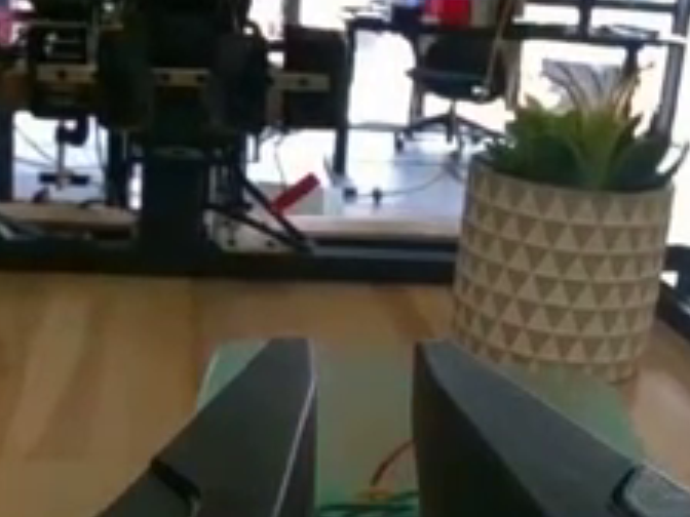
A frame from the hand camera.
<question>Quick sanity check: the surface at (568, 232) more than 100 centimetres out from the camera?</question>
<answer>No</answer>
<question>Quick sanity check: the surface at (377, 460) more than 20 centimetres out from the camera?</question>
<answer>Yes</answer>
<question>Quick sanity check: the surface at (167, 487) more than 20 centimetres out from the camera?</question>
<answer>No</answer>
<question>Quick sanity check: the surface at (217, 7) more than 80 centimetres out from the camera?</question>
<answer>No</answer>
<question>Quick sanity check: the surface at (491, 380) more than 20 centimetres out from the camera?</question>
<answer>No</answer>
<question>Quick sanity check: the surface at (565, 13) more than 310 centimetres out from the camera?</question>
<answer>Yes</answer>
